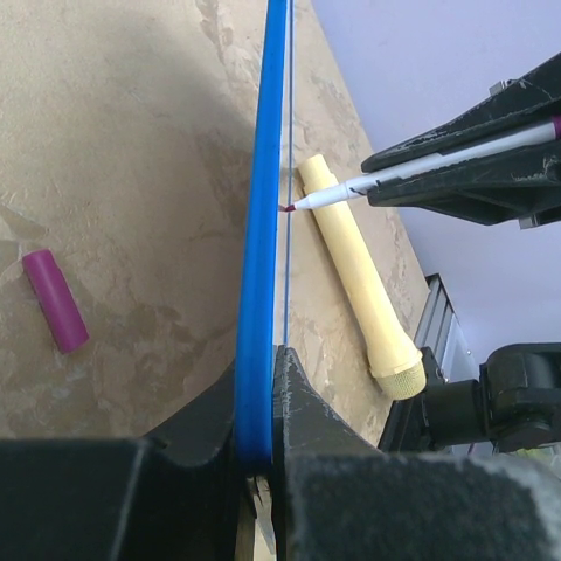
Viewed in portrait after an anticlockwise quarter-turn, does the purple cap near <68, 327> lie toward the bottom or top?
bottom
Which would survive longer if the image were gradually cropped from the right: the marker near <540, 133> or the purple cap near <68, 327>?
the purple cap
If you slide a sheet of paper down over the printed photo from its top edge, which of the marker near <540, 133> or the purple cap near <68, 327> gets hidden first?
the marker
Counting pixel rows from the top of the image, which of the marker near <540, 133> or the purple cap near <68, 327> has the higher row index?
the purple cap
